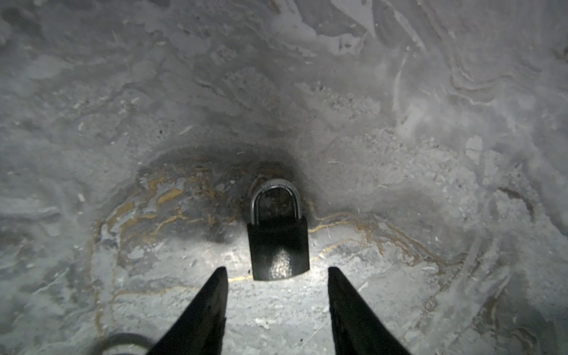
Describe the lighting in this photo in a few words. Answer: Dim, with darkened corners
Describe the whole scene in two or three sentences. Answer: A closed padlock with a dark body and a silvery shackle lies on a grey, marble-patterned surface with brownish veins. Two dark gripper fingers reach in from the bottom edge, just below the padlock. Part of a rounded, ring-like object shows at the bottom left.
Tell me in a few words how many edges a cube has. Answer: Twelve edges
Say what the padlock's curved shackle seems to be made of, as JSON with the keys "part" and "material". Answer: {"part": "shackle", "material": "metal"}
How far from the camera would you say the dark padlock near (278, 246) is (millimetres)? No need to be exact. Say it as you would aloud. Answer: One hundred three millimetres.
